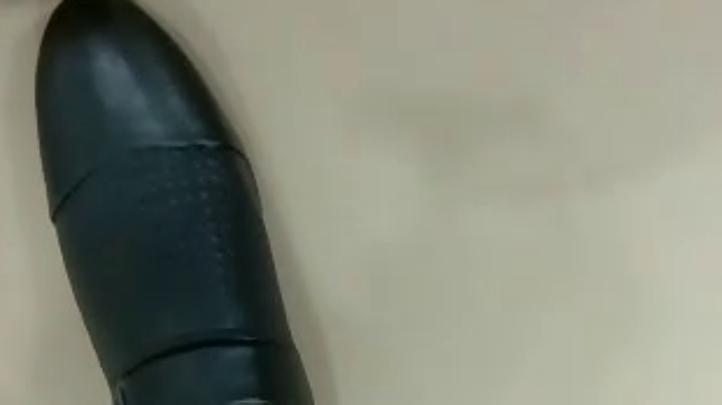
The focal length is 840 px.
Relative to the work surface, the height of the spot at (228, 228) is 5 centimetres.
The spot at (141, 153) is 5 centimetres above the work surface.
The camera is 34 centimetres above the work surface.
